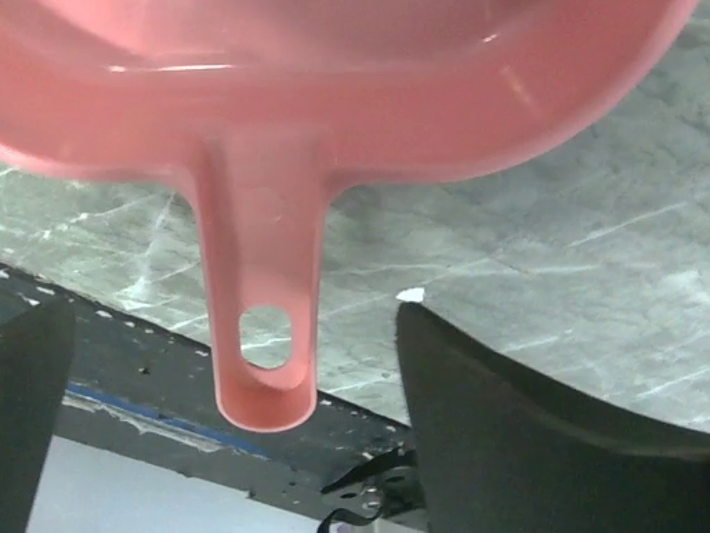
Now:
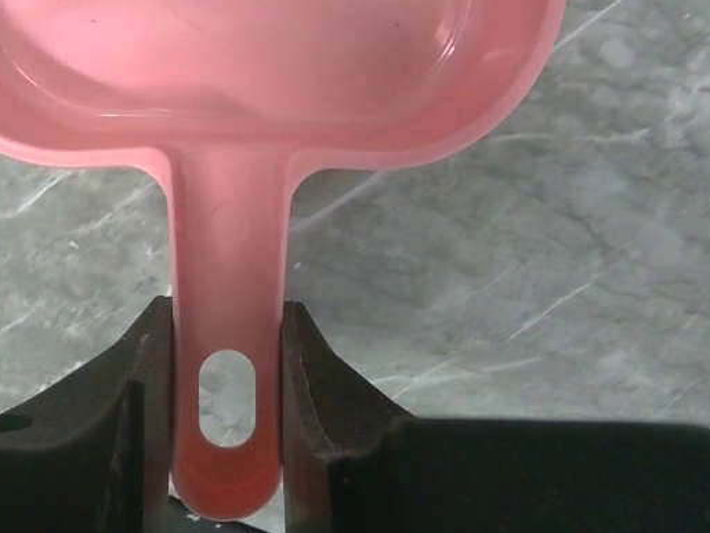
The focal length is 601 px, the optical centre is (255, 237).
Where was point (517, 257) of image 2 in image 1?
[610, 165]
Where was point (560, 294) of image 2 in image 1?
[647, 209]
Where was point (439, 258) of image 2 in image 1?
hidden
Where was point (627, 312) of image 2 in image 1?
out of view
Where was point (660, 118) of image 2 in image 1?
out of view
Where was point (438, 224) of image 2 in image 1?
hidden
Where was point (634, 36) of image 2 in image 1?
out of view
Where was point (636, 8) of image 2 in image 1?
out of view
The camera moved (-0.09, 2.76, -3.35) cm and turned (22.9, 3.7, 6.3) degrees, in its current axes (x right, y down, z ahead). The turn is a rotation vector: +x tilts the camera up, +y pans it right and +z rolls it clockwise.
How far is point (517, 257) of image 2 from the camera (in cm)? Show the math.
In image 1: (610, 165)
Lens distortion: small
With the camera's turn undone = (610, 165) rotated by (-22.9, -3.7, -6.3) degrees = (569, 371)
Disparity in y = 371 − 257 = 114 px
Pixels from centre = 371 − 237 = 134 px
Depth = (focal length × move down − pixels from centre × move ahead) / disparity = (601 × 2.76 − 134 × (-3.35)) / 114 = (1658.76 − (-448.9)) / 114 = 2107.66 / 114 = 18.5 cm
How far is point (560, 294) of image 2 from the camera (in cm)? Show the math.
In image 1: (647, 209)
Lens distortion: small
With the camera's turn undone = (647, 209) rotated by (-22.9, -3.7, -6.3) degrees = (619, 411)
Disparity in y = 411 − 294 = 117 px
Pixels from centre = 411 − 237 = 174 px
Depth = (focal length × move down − pixels from centre × move ahead) / disparity = (601 × 2.76 − 174 × (-3.35)) / 117 = (1658.76 − (-582.9)) / 117 = 2241.66 / 117 = 19.2 cm
